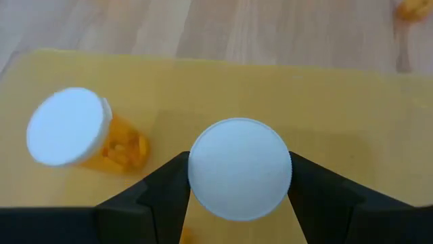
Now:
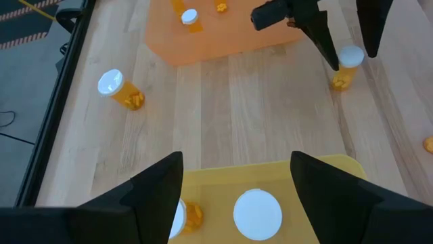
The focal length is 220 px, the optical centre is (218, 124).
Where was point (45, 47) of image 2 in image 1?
out of view
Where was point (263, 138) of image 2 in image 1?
[273, 63]
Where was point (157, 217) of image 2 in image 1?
on the gripper
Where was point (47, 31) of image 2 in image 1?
out of view
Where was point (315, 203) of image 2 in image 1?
on the gripper
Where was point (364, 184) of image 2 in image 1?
on the gripper
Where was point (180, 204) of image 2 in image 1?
[101, 107]
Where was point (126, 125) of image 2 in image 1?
[75, 8]
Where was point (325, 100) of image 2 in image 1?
[382, 30]
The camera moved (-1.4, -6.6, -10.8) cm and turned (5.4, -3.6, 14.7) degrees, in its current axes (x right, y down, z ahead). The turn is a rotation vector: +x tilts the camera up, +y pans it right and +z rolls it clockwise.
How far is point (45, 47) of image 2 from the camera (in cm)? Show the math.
Same point in image 1: out of view, so can't triangulate
Depth ~ 211.4 cm
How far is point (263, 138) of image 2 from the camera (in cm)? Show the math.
Same point in image 1: (273, 63)
Lens distortion: small
With the camera's turn undone = (273, 63) rotated by (-5.4, 3.6, -14.7) degrees = (272, 70)
Parallax in y = 70 - 138 = -68 px
Pixels from centre = 70 - 124 = -54 px
Depth = (focal length * move down - pixels from centre * move ahead) / parallax = (220 * (-6.6) - (-54) * (-10.8)) / (-68) = (-1452 - 583.2) / (-68) = -2035.2 / (-68) = 29.9 cm
